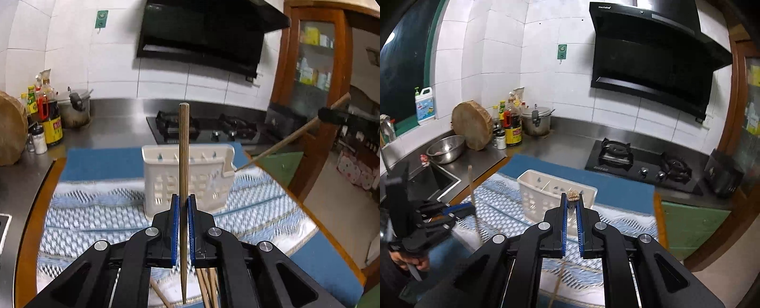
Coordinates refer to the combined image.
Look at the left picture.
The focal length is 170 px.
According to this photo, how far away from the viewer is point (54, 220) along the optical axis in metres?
0.242

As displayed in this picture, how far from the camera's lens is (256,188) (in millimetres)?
471

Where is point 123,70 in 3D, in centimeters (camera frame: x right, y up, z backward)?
(-40.2, 51.4, -85.7)

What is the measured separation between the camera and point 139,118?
980mm

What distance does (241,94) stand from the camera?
4.083ft

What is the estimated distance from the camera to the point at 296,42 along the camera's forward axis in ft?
3.185

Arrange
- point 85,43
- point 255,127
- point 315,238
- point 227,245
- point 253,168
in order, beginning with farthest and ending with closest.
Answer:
point 255,127, point 85,43, point 253,168, point 315,238, point 227,245

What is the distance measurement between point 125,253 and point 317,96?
1510 millimetres

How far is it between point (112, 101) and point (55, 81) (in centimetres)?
42.9

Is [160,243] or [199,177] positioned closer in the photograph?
[160,243]

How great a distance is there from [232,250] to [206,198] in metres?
0.276

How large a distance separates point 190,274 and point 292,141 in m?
1.200

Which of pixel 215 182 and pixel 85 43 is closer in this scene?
pixel 215 182

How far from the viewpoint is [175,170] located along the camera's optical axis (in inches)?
10.94

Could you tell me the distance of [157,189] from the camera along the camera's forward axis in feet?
0.950

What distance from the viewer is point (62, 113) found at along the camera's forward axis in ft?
2.079

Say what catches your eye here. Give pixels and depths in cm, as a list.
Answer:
- chopstick (183, 155): 10.2 cm

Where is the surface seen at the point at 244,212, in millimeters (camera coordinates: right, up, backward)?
(138, -146, -380)
